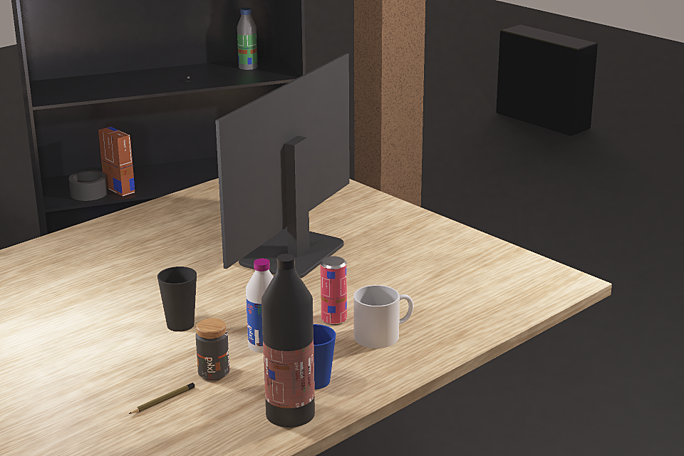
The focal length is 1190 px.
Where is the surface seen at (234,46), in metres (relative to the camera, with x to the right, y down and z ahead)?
(-0.304, -0.511, 3.357)

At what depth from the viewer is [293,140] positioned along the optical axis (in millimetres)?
2607

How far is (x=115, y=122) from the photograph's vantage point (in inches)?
131.29

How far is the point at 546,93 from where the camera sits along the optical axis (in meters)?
5.29

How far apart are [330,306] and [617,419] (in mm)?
1198

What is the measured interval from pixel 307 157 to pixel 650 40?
448.1 cm

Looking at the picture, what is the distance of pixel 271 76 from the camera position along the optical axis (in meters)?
3.23

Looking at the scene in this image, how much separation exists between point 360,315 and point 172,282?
0.40 meters

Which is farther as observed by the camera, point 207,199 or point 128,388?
point 207,199

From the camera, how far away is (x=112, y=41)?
324.1 cm

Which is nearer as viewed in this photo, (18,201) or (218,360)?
(218,360)

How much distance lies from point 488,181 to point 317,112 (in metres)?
2.20

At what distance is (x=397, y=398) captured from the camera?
2179 mm

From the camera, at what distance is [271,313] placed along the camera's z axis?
2007 mm

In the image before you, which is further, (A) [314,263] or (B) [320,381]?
(A) [314,263]

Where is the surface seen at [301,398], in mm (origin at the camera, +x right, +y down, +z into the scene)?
(-70, 298, 2077)

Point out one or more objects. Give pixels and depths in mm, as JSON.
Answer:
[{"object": "cup", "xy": [178, 297], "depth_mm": 2364}, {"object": "can", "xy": [333, 290], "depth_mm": 2389}]

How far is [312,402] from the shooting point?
6.904 ft
